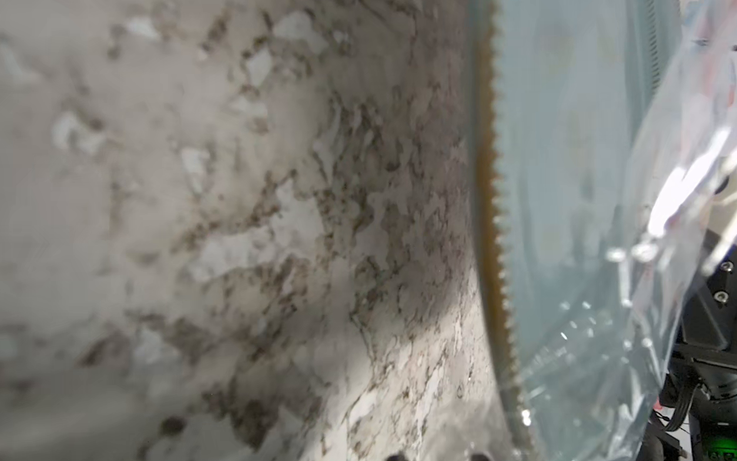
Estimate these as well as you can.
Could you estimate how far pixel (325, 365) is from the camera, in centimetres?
10.2 cm
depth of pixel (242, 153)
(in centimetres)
7.4 cm
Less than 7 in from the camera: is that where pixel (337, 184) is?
Yes
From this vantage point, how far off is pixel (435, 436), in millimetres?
181 mm
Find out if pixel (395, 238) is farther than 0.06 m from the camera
Yes
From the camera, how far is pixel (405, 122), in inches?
4.8 in
